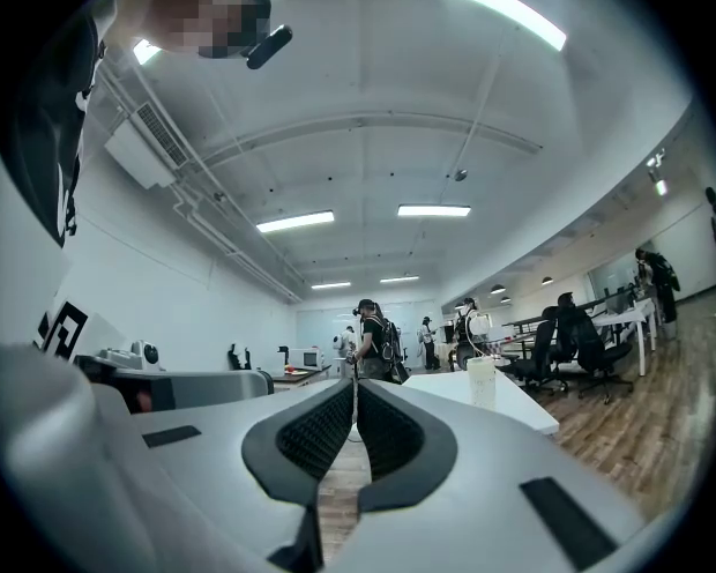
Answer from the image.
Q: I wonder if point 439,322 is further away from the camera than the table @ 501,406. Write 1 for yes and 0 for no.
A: 1
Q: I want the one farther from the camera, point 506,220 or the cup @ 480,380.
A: point 506,220
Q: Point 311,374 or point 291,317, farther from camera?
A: point 291,317
